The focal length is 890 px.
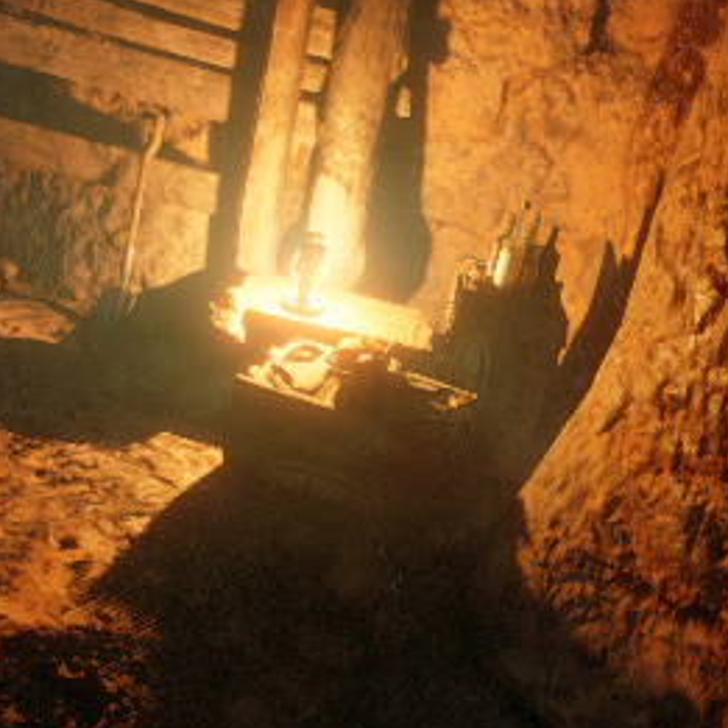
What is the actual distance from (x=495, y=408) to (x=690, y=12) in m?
2.31

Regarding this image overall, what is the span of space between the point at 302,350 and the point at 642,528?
2180mm

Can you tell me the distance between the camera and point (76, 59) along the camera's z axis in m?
5.38

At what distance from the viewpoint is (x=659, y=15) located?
500 centimetres

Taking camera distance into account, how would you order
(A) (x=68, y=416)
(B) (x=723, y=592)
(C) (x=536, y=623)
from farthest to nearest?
(A) (x=68, y=416) → (C) (x=536, y=623) → (B) (x=723, y=592)

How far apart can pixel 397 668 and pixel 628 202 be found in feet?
9.93

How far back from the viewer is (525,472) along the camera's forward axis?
524cm

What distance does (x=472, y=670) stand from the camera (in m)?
3.59

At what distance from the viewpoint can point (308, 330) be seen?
4915 mm

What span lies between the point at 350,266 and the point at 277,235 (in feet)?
1.61

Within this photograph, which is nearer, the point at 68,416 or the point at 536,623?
the point at 536,623

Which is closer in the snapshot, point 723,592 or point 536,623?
point 723,592

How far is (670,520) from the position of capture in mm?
2968

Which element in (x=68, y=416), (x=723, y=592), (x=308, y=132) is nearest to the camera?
(x=723, y=592)

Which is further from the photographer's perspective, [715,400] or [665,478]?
[665,478]

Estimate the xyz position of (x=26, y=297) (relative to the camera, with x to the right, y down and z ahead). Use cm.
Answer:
(-196, -36, 591)

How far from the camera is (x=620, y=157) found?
17.1ft

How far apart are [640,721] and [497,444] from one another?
215 cm

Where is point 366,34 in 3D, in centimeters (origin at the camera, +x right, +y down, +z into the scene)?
(6, -168, 489)

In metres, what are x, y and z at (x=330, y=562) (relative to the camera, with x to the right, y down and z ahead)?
(-0.12, 0.88, 3.90)

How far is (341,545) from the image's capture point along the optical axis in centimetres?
395

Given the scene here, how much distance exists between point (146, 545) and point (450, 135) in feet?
10.9

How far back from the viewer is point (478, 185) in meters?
6.03
